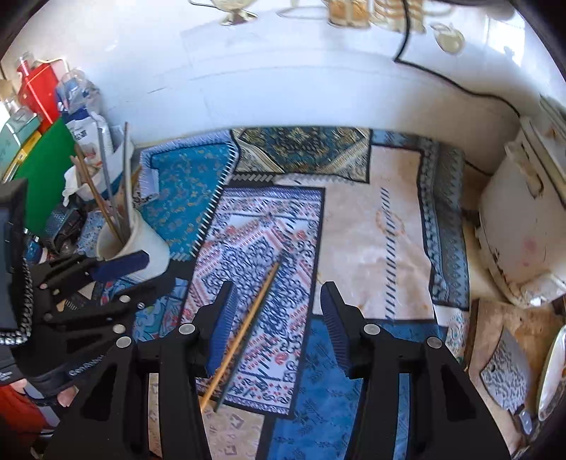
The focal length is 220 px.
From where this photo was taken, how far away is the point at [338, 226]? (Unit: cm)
30.3

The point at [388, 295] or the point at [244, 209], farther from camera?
point at [244, 209]

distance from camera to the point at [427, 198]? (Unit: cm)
30.4

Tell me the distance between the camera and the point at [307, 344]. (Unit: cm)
23.5

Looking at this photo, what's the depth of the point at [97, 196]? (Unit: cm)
23.3

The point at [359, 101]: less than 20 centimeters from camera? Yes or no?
No.

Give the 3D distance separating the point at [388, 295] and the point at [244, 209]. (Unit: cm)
24.5

